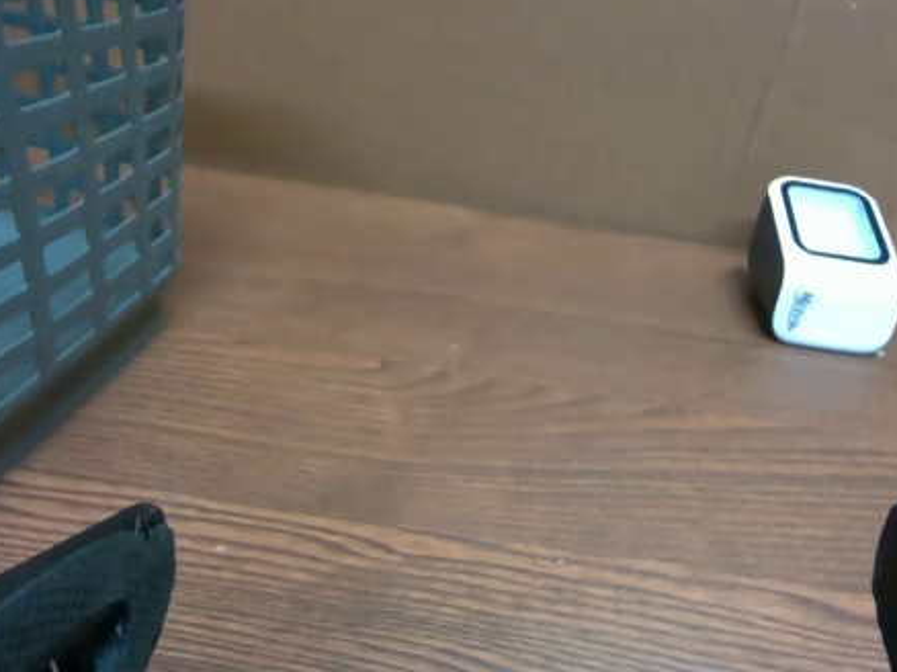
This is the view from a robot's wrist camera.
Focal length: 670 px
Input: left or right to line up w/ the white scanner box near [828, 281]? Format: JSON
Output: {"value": "right"}
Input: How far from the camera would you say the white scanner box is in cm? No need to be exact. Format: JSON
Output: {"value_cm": 46}
